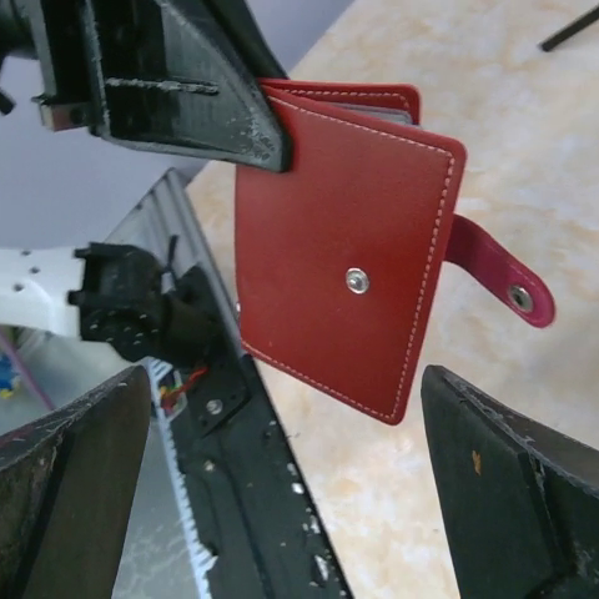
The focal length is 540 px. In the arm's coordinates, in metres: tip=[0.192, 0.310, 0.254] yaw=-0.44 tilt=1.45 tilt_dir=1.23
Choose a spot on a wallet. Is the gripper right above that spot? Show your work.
Wallet: at (350, 227)
Where the gripper would land: (390, 431)
Gap right in the picture ≈ 0.019 m, after correcting for the viewing angle (in raw pixels, the point is left of the landing spot)
Gap up in the picture ≈ 0.047 m
Picture right, in the arm's axes = (cos(yaw), sin(yaw)) = (cos(-0.44), sin(-0.44)) = (0.905, -0.426)
Picture up, in the arm's axes = (-sin(yaw), cos(yaw)) = (0.426, 0.905)
Move = gap right × picture right + gap up × picture up = 0.019 × (0.905, -0.426) + 0.047 × (0.426, 0.905) = (0.037, 0.034) m
New position = tip + move = (0.192, 0.310) + (0.037, 0.034) = (0.229, 0.344) m
Distance to move = √(0.037² + 0.034²) = 0.050 m
Lined up (within 0.02 m)? 0.050 ≥ 0.02, so no
